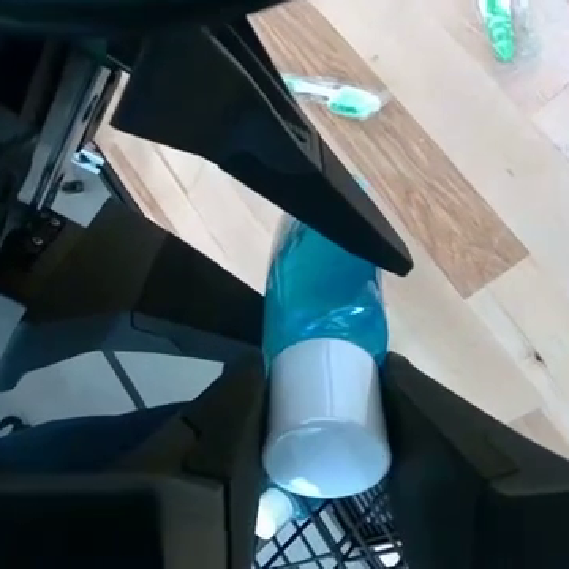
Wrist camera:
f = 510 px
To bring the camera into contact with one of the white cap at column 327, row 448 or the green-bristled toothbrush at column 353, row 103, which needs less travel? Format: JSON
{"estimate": "the white cap"}
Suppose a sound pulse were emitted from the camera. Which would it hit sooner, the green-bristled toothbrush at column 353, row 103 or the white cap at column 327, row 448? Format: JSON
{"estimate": "the white cap"}
